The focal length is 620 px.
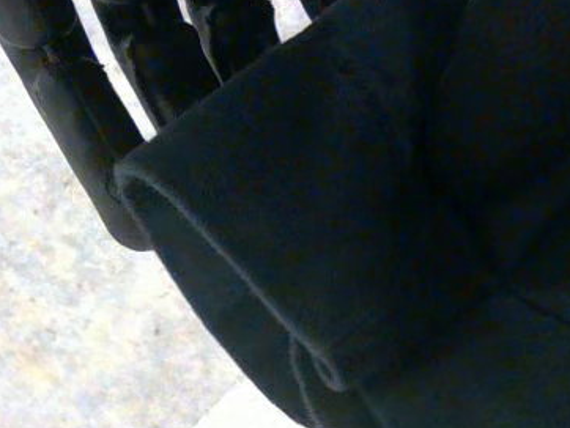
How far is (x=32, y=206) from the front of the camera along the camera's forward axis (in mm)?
565

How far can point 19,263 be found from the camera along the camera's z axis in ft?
1.847

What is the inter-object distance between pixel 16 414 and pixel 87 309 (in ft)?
0.375

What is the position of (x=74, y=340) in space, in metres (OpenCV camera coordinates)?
(-0.198, 0.120, 0.582)

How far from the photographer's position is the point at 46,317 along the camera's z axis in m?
0.572

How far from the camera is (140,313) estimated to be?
60.2 cm

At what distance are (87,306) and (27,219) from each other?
3.80 inches

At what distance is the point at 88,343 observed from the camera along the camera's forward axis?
1.923 feet

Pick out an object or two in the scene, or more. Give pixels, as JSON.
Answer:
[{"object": "folded hem", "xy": [315, 216]}]

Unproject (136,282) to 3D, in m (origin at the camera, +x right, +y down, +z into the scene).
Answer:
(-0.143, 0.066, 0.599)

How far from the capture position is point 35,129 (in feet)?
1.849

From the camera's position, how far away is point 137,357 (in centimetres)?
60.2

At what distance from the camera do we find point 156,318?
0.607 metres
